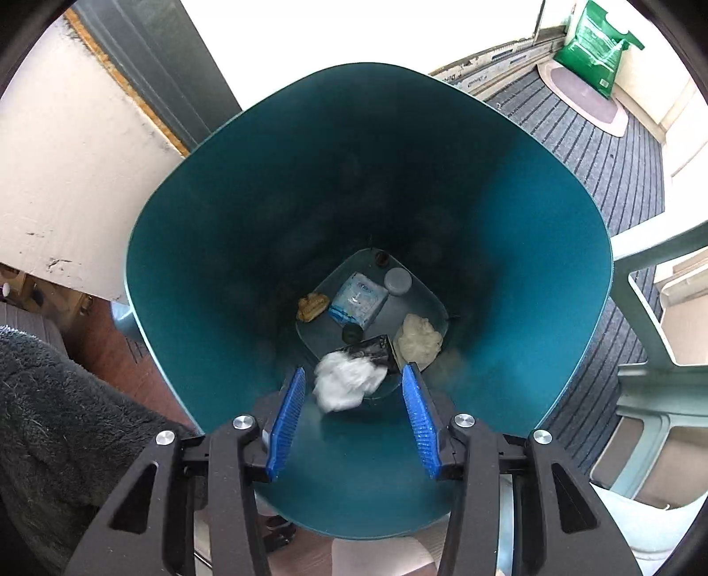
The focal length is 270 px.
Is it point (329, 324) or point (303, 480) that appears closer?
point (303, 480)

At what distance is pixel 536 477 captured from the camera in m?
0.049

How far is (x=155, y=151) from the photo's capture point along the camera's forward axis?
0.128 metres

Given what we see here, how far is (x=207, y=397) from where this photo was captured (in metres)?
0.114

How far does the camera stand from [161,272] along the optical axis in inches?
5.31

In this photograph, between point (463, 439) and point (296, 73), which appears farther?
point (296, 73)

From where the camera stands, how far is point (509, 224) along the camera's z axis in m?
0.172

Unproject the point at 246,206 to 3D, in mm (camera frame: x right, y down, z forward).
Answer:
(-81, -71, 187)

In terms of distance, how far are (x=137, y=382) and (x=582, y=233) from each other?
3.090 ft

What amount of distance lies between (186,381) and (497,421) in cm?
15.2

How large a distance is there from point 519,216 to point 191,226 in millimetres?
224

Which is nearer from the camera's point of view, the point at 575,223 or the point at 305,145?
the point at 575,223

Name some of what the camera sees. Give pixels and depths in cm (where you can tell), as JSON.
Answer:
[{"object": "dark wrapper", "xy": [371, 349]}, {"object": "grey round lid", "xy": [397, 281], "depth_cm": 36.5}, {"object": "pale crumpled wad", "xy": [418, 339]}, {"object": "yellowish crumpled scrap", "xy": [312, 306], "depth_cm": 36.3}]

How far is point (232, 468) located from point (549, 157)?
0.194 metres

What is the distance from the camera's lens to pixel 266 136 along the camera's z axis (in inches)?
6.07

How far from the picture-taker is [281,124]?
15.4 cm

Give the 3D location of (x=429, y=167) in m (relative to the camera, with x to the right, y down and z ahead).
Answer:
(0.062, -0.106, 0.195)

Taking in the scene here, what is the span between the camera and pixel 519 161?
0.421 feet
